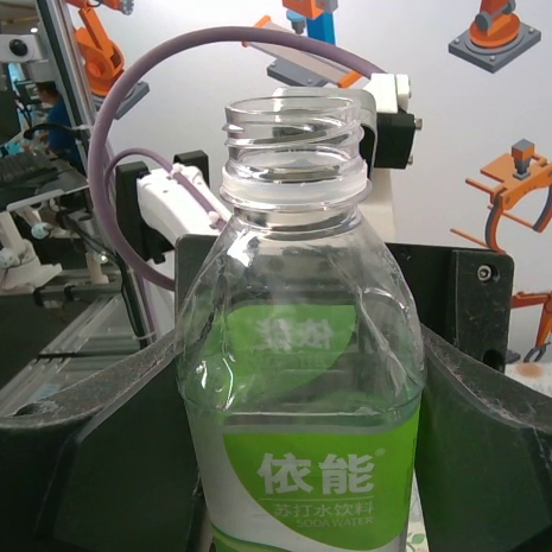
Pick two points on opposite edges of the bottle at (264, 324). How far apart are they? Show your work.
Physical size ≈ 5.4 cm
Opposite edges: (178, 324), (419, 324)
Size in pixels = 419 − 178 = 241 px
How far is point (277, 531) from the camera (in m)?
0.100
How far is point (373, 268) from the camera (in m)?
0.101
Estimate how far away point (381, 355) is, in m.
0.096
